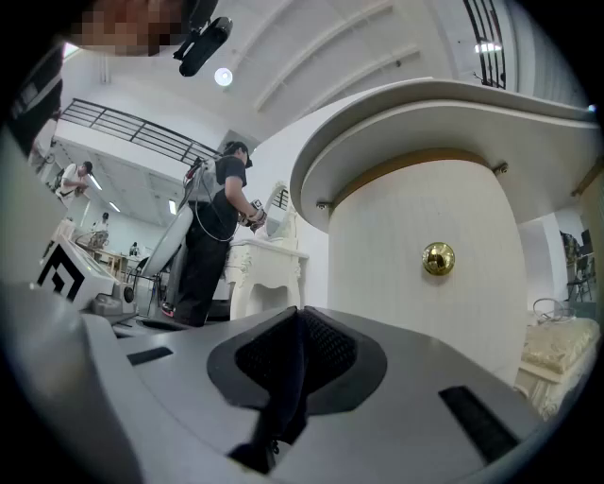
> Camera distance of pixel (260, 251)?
Roughly 73.5 cm
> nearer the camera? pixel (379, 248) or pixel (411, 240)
Pixel (411, 240)
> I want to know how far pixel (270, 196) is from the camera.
Roughly 158.7 cm
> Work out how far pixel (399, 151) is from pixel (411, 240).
Roughly 11.7 cm
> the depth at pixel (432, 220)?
Roughly 10.9 cm
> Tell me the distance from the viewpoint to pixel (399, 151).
Roughly 14.5 cm
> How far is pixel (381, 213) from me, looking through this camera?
Roughly 15.3 cm
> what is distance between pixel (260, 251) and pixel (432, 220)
Roughly 72.2 cm
